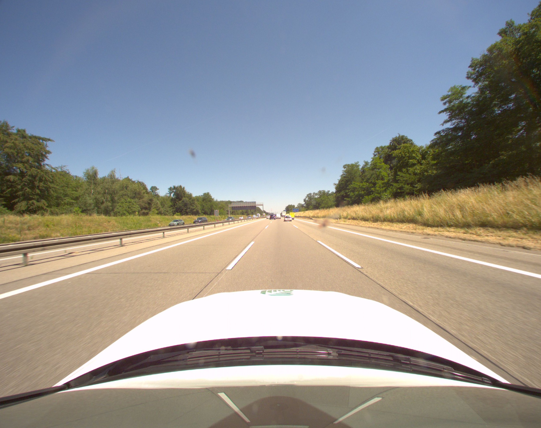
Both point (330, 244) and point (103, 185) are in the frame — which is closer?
point (330, 244)

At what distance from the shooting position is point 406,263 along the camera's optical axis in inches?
235

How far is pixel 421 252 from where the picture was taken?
7662mm

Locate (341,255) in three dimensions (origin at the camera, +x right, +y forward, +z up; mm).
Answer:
(2417, 7256, -1508)

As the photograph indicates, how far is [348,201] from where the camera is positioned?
5767 cm

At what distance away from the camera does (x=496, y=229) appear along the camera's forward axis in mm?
10821

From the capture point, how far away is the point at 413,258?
6.63 m

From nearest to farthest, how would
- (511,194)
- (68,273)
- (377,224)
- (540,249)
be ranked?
(68,273)
(540,249)
(511,194)
(377,224)

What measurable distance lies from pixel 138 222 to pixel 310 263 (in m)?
45.2

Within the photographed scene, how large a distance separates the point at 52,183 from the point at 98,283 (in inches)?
2297

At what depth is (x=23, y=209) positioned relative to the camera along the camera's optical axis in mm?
37421

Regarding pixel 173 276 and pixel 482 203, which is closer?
pixel 173 276

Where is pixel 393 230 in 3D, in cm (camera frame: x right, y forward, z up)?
(1023, 1736, -148)

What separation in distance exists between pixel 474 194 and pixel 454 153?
15.3m

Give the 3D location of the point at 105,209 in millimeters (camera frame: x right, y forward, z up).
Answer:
(-42761, 51129, 778)

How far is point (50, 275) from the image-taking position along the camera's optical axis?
5275 mm

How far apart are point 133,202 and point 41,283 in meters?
58.5

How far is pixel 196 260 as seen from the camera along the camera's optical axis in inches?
269

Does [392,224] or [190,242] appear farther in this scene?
[392,224]

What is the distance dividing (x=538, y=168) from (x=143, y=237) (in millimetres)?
38886

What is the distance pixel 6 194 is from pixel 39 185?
899 centimetres

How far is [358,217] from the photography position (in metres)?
30.3

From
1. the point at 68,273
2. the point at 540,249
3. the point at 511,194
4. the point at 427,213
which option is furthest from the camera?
the point at 427,213
